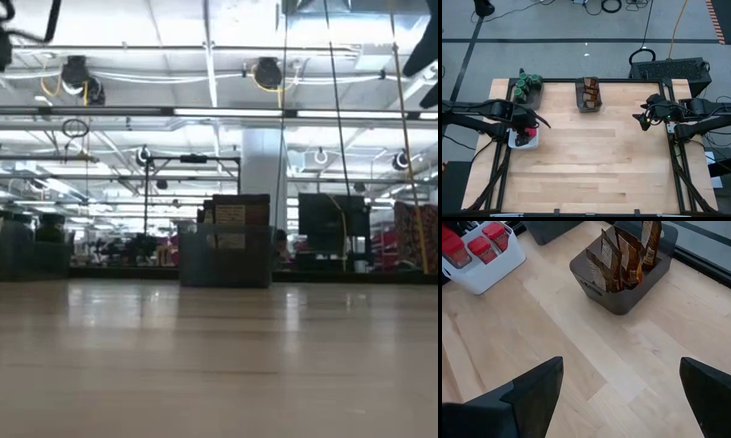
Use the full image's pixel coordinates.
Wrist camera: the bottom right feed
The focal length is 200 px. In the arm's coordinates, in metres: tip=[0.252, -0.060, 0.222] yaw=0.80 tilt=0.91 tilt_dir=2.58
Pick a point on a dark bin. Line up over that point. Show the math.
Dark bin: at (617, 300)
Going straight down, the gripper lands at: (647, 414)
Gap right in the picture ≈ -0.030 m
Gap up in the picture ≈ 0.181 m
Picture right, in the arm's axes = (cos(yaw), sin(yaw)) = (cos(0.80), sin(0.80)) = (0.697, 0.717)
Picture up, in the arm's axes = (-sin(yaw), cos(yaw)) = (-0.717, 0.697)
Move = gap right × picture right + gap up × picture up = -0.030 × (0.697, 0.717) + 0.181 × (-0.717, 0.697) = (-0.151, 0.105) m
New position = tip + move = (0.252, -0.060) + (-0.151, 0.105) = (0.101, 0.045) m
Distance to move = √((-0.151)² + 0.105²) = 0.184 m
Lined up already (within 0.02 m)? 0.184 ≥ 0.02, so no
